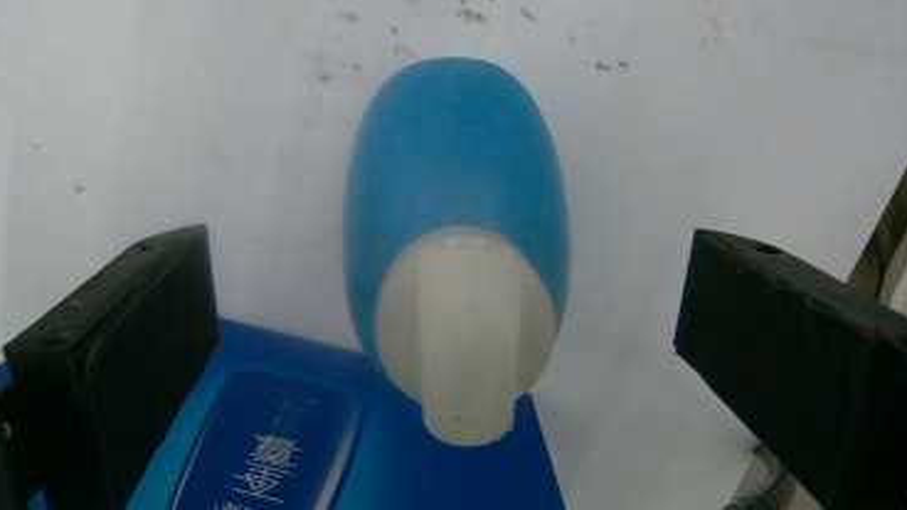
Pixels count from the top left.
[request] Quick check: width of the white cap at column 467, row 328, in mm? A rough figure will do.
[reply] approx. 32 mm
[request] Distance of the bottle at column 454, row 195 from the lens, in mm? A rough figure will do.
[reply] approx. 107 mm
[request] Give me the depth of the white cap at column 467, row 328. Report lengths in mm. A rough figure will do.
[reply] approx. 90 mm
